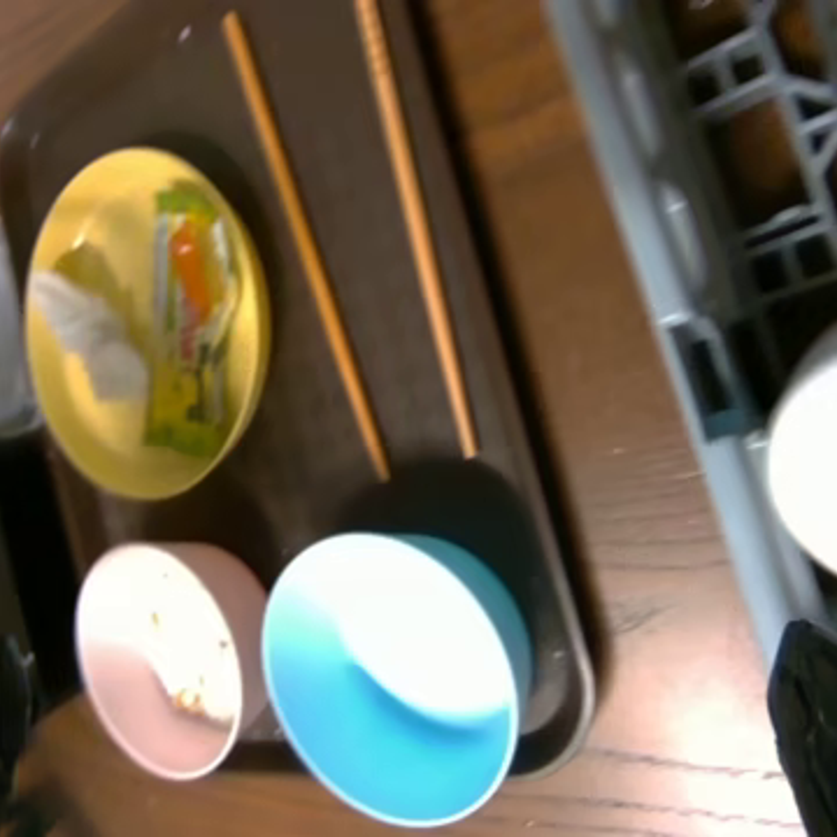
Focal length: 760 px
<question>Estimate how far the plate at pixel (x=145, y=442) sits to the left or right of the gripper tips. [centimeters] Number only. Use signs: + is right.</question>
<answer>-12.7</answer>
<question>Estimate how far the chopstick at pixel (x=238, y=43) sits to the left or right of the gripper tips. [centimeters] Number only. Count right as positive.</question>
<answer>-7.2</answer>
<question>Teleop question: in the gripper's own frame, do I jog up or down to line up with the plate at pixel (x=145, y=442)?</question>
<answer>down</answer>
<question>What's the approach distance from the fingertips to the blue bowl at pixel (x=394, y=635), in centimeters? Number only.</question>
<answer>20.1</answer>
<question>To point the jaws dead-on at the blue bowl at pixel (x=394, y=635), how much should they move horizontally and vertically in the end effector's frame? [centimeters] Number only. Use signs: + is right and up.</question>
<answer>[0.3, -16.5]</answer>
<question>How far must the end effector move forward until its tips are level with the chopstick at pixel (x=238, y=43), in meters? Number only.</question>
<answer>0.332</answer>
